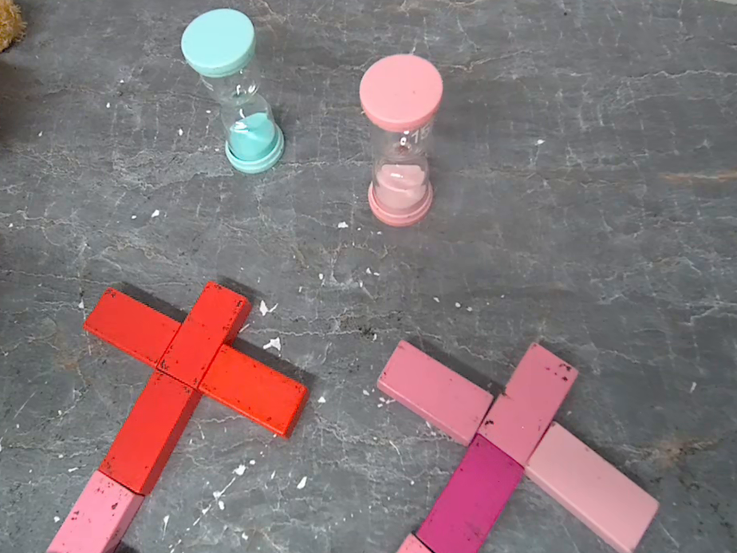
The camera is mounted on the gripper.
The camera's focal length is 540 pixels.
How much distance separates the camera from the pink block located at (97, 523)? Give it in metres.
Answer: 0.284 metres
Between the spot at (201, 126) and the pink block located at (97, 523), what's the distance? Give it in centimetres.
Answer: 26.6 centimetres
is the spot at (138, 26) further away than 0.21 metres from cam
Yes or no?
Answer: Yes
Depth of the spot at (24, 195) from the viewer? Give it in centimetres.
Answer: 39.4 centimetres
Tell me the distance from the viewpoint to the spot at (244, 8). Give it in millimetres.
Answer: 463 millimetres
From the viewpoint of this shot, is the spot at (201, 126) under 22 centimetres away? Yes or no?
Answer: No
